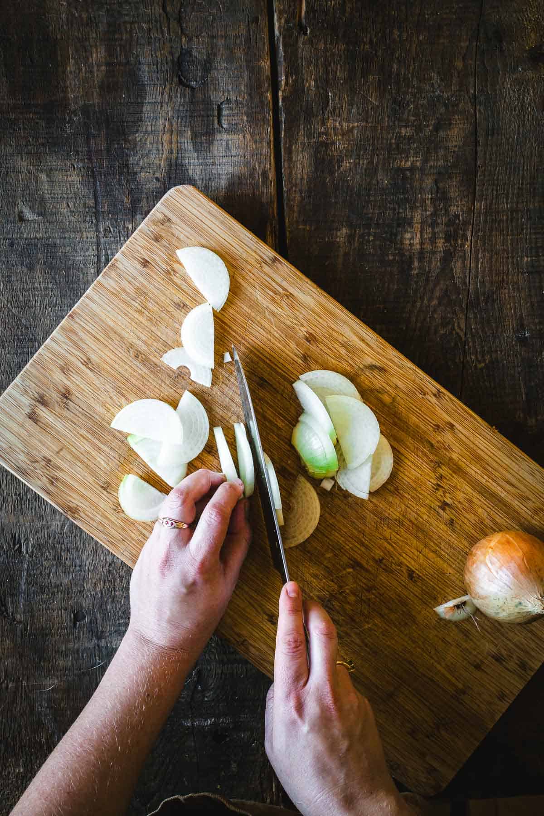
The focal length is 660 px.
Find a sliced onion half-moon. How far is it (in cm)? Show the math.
Pixel: (150, 421)
Endpoints: (117, 414), (182, 428)
Apparent size = sqrt((182 - 117)^2 + (428 - 414)^2) = 66 px
True size: about 5.2 cm
Depth = focal length * true size / apparent size = 660 * 5.2 / 66 = 52.0 cm
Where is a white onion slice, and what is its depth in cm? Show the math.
Pixel: (190, 432)
Endpoints: (175, 463), (199, 400)
Apparent size = sqrt((199 - 175)^2 + (463 - 400)^2) = 67 px
True size: about 5.3 cm
Depth = focal length * true size / apparent size = 660 * 5.3 / 67 = 52.2 cm
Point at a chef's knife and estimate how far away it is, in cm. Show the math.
Pixel: (262, 473)
Endpoints: (232, 346), (284, 583)
Apparent size = sqrt((284 - 232)^2 + (583 - 346)^2) = 243 px
True size: about 18.1 cm
Depth = focal length * true size / apparent size = 660 * 18.1 / 243 = 49.2 cm
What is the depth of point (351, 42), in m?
0.570
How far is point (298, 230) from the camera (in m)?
0.572
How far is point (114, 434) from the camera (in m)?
0.520
